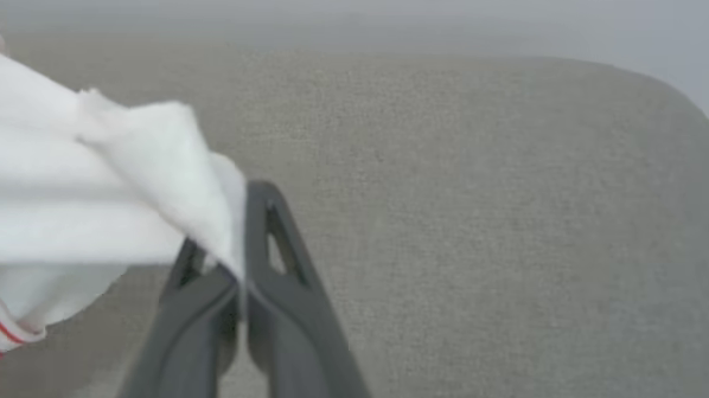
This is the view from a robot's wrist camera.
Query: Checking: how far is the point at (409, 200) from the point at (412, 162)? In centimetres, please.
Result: 3.0 cm.
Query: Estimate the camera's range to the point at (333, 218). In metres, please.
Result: 0.351 m.
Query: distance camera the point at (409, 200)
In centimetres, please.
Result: 36.6 cm.
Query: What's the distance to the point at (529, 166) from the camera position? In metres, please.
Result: 0.396 m.
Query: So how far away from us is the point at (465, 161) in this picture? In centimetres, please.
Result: 39.0 cm.
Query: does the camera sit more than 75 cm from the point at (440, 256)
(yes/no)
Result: No.
